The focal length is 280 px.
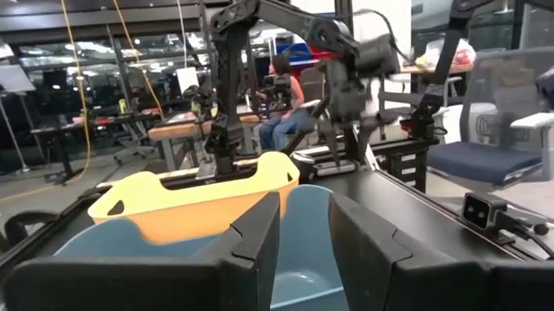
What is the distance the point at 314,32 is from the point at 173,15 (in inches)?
158.47

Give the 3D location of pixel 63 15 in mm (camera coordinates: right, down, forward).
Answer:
(-2722, -1798, 3493)

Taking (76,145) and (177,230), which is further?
(76,145)

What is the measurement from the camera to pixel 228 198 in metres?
0.34

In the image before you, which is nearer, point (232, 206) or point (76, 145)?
point (232, 206)

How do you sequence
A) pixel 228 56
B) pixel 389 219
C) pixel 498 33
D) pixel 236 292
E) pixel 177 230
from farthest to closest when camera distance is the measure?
pixel 498 33, pixel 228 56, pixel 389 219, pixel 177 230, pixel 236 292

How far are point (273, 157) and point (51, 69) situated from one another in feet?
14.54

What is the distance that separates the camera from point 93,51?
3.71m

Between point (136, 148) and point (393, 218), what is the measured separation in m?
4.33

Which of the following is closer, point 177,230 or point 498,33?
point 177,230

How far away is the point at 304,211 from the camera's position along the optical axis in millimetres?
358

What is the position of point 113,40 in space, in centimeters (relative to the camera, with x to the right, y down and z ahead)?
(-222.8, -159.2, 372.9)

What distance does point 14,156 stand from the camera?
3648 mm

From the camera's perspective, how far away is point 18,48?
346.4cm

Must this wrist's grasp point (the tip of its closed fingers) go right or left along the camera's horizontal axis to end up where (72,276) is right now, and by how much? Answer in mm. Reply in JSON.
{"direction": "left", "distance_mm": 36}

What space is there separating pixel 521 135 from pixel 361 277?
2.41 m

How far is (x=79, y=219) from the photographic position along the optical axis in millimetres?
635

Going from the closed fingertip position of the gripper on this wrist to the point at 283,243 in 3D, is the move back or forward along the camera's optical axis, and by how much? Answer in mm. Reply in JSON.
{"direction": "forward", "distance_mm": 260}

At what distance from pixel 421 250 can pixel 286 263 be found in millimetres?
333

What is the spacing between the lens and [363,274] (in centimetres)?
7.3

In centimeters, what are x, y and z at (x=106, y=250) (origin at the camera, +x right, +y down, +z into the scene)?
(-19.2, 10.3, 30.8)

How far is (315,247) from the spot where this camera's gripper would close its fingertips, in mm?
267

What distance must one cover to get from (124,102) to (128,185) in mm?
3909

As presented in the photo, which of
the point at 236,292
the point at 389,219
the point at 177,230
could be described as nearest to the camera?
the point at 236,292

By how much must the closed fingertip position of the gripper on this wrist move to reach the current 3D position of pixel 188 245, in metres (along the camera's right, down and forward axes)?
(-0.123, 0.090, 0.237)

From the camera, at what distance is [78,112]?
12.451ft

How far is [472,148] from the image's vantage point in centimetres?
205.6
